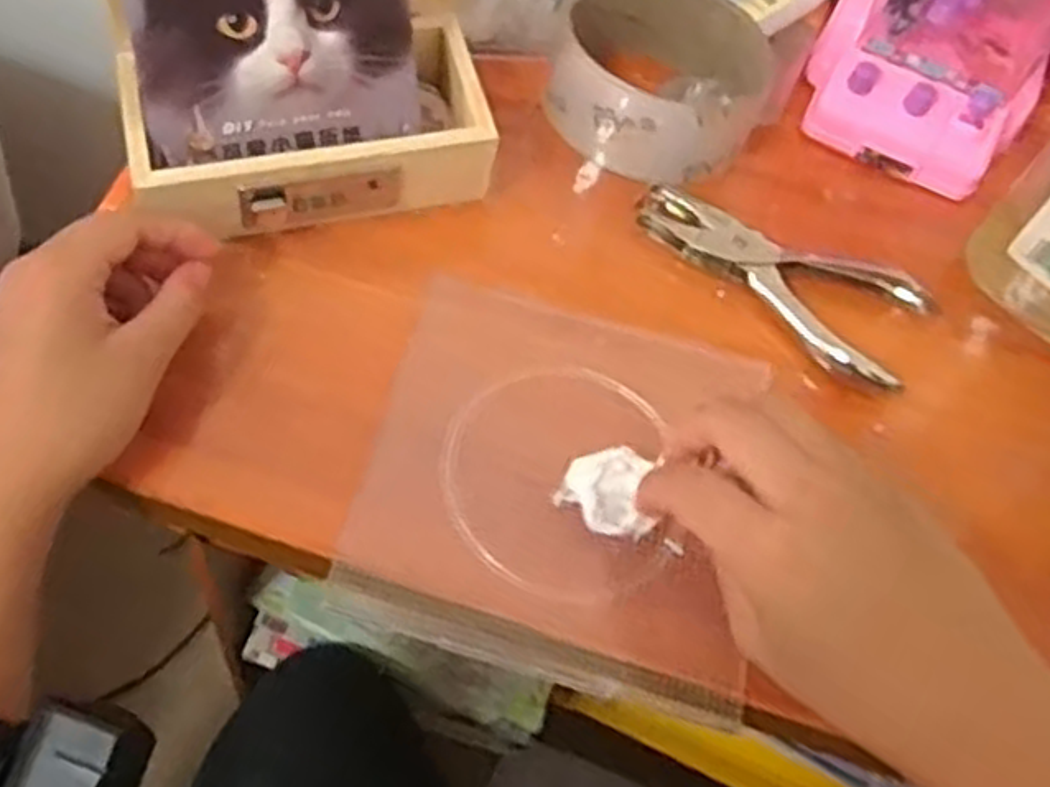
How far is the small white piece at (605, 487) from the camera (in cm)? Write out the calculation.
Endpoints: (570, 462), (655, 529)
Actual span ≈ 3.8 cm
Span in the image = √((655 - 570)² + (529 - 462)²) = 108 px
Focal length ≈ 1050 px
Distance = focal length × actual span / span in the image = 1050 × 3.8 / 108 = 36.9 cm
